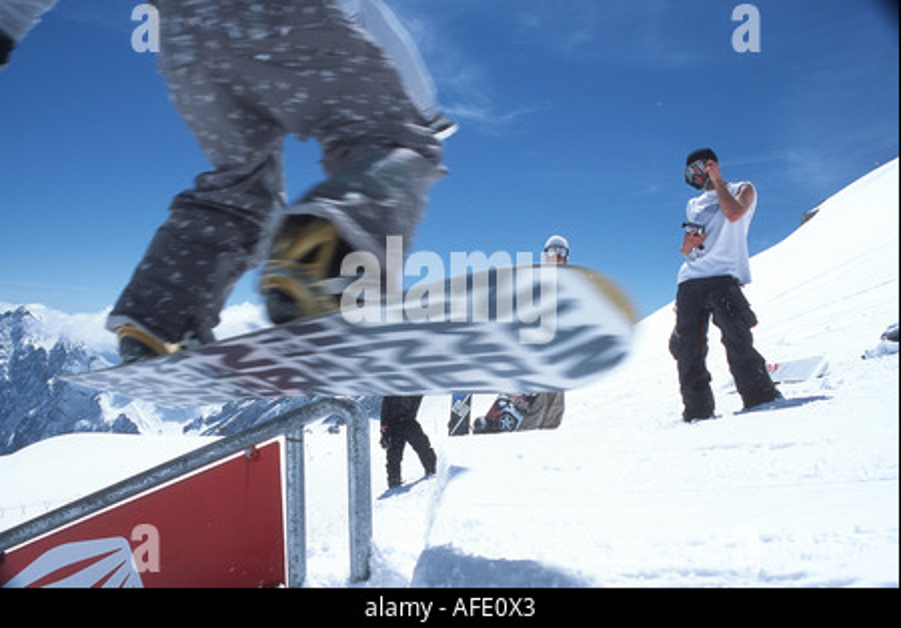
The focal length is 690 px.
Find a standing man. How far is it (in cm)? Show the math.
Pixel: (717, 291)
Opposite edges: (709, 149), (711, 417)
Size in pixels = √((711 − 709)² + (417 − 149)²) = 268 px
Physical size ≈ 159.6 cm
Depth = focal length × physical size / size in pixels = 690 × 159.6 / 268 = 410.9 cm
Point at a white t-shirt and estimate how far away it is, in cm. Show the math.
Pixel: (719, 241)
Opposite edges: (715, 275), (727, 185)
Size in pixels = √((727 − 715)² + (275 − 185)²) = 91 px
Physical size ≈ 53.9 cm
Depth = focal length × physical size / size in pixels = 690 × 53.9 / 91 = 408.7 cm
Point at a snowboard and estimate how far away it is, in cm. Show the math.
Pixel: (409, 345)
Opposite edges: (69, 381), (633, 313)
Size in pixels = √((633 − 69)² + (381 − 313)²) = 568 px
Physical size ≈ 164.9 cm
Depth = focal length × physical size / size in pixels = 690 × 164.9 / 568 = 200.3 cm
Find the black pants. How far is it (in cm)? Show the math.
Pixel: (733, 341)
Opposite edges: (705, 279), (745, 407)
Size in pixels = √((745 − 705)² + (407 − 279)²) = 134 px
Physical size ≈ 80.2 cm
Depth = focal length × physical size / size in pixels = 690 × 80.2 / 134 = 413.0 cm
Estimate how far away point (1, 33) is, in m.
2.435
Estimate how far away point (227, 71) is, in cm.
230.6
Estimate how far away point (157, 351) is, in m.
2.461
